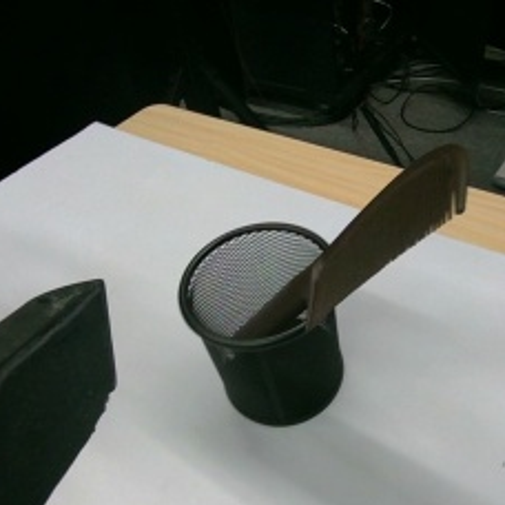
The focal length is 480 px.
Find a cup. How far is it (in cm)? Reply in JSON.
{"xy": [282, 368], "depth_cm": 26.2}
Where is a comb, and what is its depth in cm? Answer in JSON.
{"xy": [421, 198], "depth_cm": 18.7}
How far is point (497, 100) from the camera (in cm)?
171.9
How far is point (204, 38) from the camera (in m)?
1.483
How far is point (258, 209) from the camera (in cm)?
46.1
